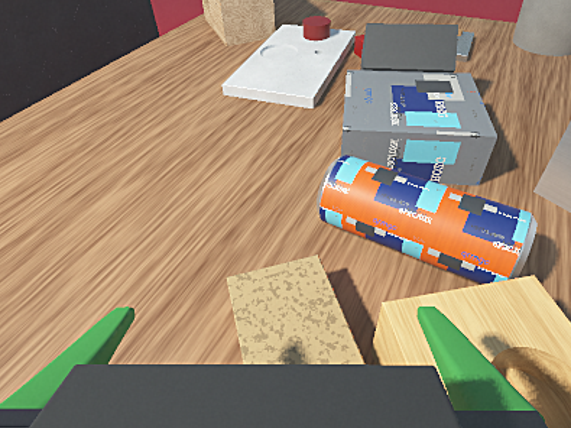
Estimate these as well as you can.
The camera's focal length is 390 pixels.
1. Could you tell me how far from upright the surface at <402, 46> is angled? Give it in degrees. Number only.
44
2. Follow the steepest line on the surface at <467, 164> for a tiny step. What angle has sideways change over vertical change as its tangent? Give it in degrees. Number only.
0
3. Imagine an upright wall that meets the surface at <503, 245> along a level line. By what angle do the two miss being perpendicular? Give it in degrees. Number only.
42
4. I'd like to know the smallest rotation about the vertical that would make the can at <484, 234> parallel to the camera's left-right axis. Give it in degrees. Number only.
32
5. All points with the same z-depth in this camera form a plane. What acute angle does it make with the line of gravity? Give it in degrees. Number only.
45
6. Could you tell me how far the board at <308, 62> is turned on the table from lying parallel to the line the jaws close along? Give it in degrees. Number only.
71
